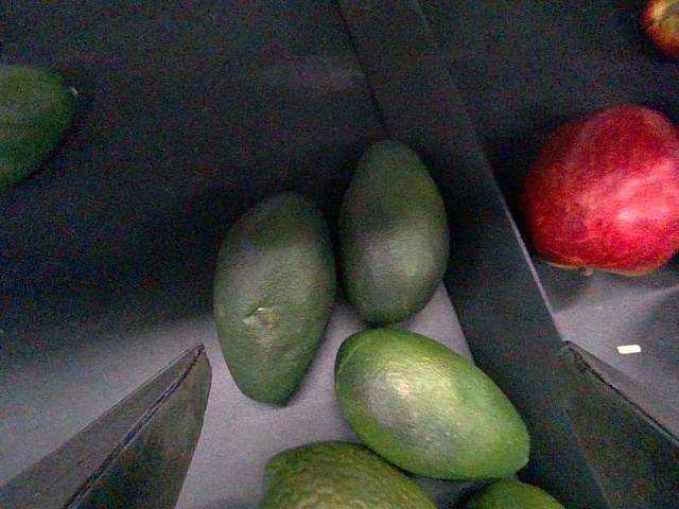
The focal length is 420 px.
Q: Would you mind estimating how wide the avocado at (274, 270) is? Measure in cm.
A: 5.5 cm.
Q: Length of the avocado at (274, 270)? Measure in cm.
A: 9.7 cm.
